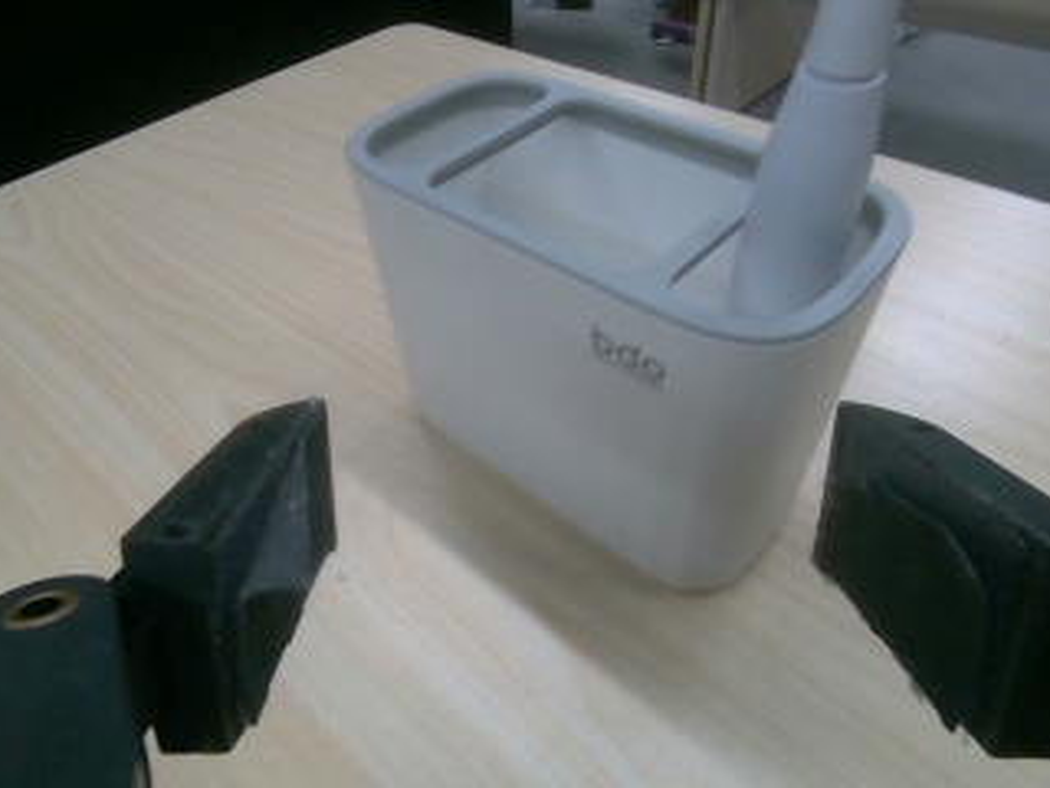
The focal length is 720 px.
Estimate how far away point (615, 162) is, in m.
0.23
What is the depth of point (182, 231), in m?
0.39
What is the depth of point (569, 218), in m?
0.26
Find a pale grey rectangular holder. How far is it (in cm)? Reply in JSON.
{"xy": [552, 198], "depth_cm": 25.4}
